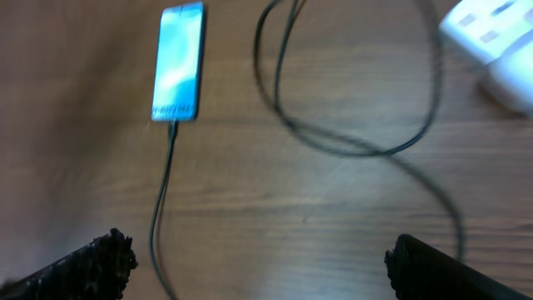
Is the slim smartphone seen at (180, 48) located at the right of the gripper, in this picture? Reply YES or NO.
NO.
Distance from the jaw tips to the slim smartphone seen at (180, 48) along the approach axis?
31.8 cm ahead.
